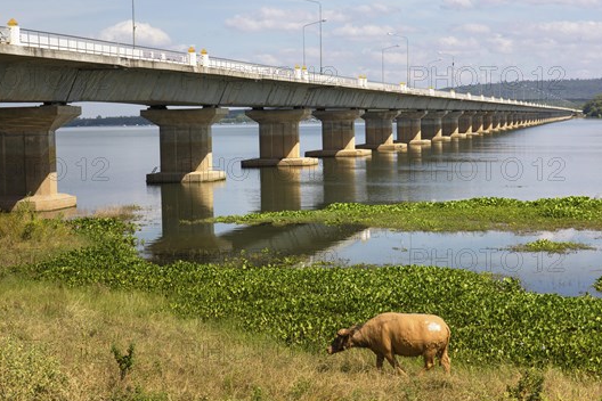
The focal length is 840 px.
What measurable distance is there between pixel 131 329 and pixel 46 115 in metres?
27.9

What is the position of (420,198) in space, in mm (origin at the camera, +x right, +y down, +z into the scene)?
(6542, -94, 46439)

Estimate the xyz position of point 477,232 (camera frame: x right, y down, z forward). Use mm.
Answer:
(6804, 1255, 32691)

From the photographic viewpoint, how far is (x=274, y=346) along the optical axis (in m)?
16.0

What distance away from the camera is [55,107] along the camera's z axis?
138 ft

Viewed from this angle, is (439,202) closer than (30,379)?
No

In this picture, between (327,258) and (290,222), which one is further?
(290,222)

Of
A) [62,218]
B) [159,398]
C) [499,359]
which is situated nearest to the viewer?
[159,398]

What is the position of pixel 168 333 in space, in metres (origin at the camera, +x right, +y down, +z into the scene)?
(-2.59, 2.59, 16.41)

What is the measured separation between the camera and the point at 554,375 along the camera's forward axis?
13993 millimetres

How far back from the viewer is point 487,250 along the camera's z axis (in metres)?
28.5

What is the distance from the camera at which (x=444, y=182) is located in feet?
189

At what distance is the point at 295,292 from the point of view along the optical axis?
20953 millimetres

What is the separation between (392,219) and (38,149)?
18211mm

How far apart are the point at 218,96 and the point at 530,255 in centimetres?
3649

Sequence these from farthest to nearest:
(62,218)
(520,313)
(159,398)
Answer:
(62,218) > (520,313) > (159,398)

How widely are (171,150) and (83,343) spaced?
4613 centimetres

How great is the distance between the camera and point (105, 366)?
1307 centimetres

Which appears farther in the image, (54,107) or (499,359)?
(54,107)

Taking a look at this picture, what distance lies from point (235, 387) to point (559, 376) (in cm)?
545

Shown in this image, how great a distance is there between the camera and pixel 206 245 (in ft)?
103

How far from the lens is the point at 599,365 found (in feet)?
48.8

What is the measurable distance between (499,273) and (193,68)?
102ft
